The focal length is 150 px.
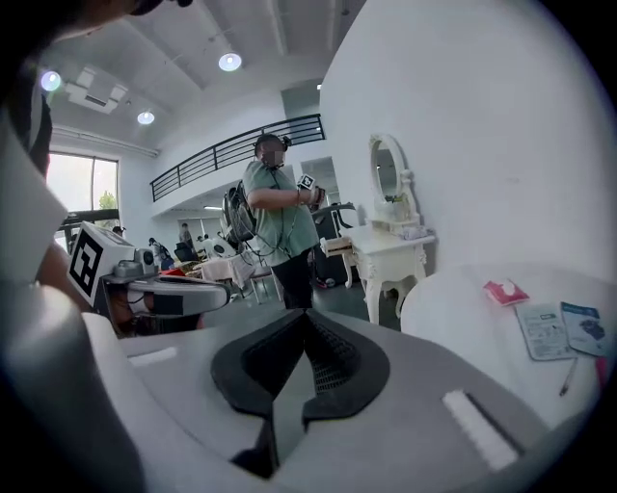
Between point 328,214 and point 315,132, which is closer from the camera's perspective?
point 328,214

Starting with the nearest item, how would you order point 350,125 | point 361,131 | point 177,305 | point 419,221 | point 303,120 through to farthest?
point 177,305
point 419,221
point 361,131
point 350,125
point 303,120

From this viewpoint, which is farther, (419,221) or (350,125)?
(350,125)

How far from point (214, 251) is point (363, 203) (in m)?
2.397

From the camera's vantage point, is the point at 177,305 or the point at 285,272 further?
the point at 285,272

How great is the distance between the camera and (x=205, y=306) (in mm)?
130

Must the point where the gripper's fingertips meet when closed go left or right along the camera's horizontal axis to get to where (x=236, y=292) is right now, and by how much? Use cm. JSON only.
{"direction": "left", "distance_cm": 121.9}

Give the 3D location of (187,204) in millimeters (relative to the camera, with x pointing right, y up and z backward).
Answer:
(-4110, 1305, -4078)

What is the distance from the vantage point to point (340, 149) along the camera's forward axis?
220.9 centimetres

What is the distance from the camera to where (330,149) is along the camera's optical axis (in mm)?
2933

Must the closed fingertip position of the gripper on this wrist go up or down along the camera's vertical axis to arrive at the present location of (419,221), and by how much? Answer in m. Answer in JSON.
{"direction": "up", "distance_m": 0.187}

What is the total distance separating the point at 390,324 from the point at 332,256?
3.391 ft

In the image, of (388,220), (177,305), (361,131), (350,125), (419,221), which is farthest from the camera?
(350,125)

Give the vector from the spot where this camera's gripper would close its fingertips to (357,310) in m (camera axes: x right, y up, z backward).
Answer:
(0.504, -0.631, -1.242)

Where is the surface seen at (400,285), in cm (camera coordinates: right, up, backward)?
(73.1, -33.8, -101.2)

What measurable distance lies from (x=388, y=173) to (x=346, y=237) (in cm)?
68.5

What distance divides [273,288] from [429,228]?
7.174 feet

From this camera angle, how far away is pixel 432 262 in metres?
0.772

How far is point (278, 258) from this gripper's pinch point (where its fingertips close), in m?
0.845

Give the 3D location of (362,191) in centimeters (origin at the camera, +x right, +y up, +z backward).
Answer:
(70.6, 66.1, -174.3)

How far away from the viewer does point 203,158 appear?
10.953 ft

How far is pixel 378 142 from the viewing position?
38.95 inches

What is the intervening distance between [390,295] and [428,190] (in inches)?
45.56

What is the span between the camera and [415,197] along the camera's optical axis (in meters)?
0.830

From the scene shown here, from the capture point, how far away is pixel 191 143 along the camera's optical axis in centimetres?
327.0

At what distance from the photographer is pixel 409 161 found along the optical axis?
77.7 cm

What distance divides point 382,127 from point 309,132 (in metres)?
2.950
